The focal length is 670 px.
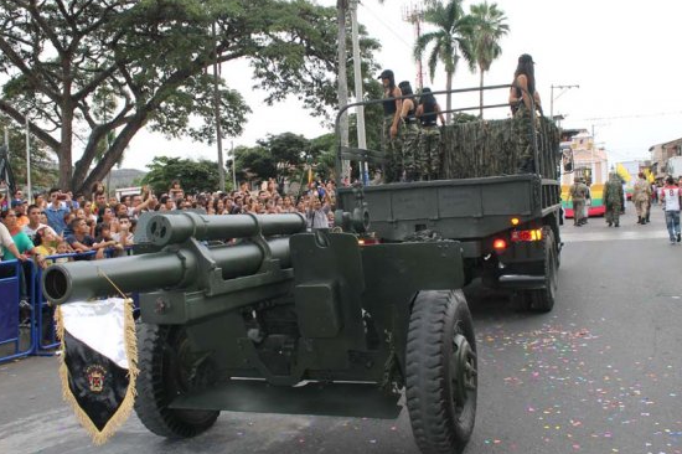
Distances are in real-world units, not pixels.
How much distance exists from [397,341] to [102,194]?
9.41 metres

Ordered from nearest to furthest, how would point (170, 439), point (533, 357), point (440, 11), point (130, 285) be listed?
point (130, 285)
point (170, 439)
point (533, 357)
point (440, 11)

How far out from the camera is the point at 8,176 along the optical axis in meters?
9.77

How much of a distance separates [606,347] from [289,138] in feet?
147

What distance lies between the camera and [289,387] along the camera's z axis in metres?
4.20

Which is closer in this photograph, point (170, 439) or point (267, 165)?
point (170, 439)

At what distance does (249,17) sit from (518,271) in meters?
19.3

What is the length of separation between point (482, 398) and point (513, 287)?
10.4 ft

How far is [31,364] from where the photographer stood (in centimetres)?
718

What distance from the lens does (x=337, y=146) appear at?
7.82 metres

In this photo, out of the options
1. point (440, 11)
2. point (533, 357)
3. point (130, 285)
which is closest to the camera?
point (130, 285)

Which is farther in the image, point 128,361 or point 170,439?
point 170,439

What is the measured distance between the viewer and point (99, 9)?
24018mm

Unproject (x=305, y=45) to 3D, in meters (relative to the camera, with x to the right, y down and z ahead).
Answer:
(-1.39, -7.12, 26.21)

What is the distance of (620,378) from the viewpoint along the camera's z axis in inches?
212

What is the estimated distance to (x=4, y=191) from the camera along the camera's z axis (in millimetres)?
9564

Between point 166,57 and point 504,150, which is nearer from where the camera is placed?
point 504,150

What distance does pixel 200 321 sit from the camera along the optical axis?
11.6 ft

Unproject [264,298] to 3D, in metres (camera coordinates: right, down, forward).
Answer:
(-0.44, 0.41, 3.88)

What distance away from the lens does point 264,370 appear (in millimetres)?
4056

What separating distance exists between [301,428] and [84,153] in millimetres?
24671

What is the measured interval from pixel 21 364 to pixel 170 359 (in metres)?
3.85

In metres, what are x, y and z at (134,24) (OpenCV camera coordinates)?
(-7.19, -7.06, 23.17)
